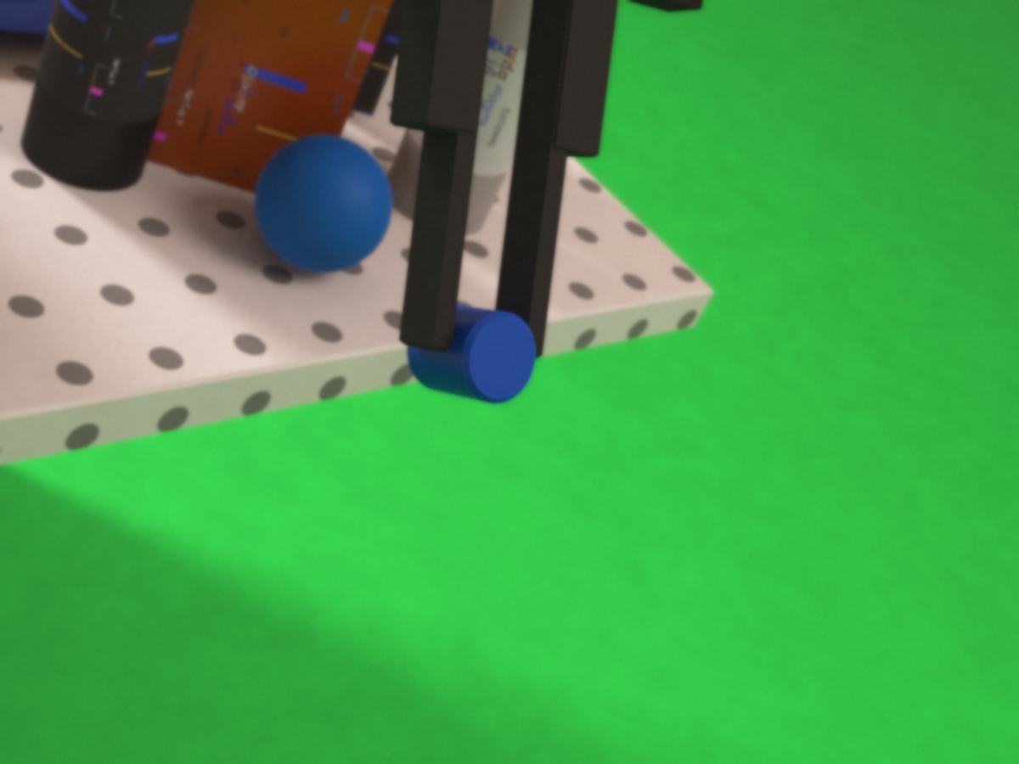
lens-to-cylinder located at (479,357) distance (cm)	43
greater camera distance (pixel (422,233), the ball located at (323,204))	ball located at (323,204)
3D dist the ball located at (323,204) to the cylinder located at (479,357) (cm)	33
